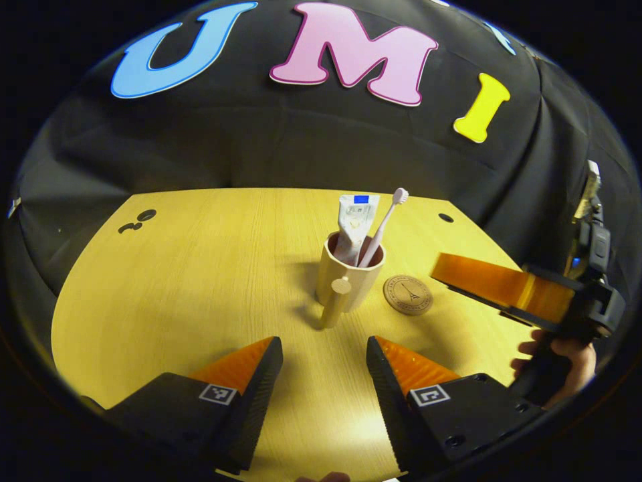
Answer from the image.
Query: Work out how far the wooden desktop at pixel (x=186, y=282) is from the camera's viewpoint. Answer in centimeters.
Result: 28.6 cm, roughly.
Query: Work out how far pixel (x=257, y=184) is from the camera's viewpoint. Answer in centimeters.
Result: 54.2 cm, roughly.
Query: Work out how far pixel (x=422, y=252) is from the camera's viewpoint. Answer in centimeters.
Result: 44.3 cm, roughly.
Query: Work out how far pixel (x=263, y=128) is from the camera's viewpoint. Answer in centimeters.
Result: 40.5 cm, roughly.
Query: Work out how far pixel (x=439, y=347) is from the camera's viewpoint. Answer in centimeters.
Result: 24.8 cm, roughly.
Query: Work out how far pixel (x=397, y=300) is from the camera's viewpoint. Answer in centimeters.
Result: 31.7 cm, roughly.
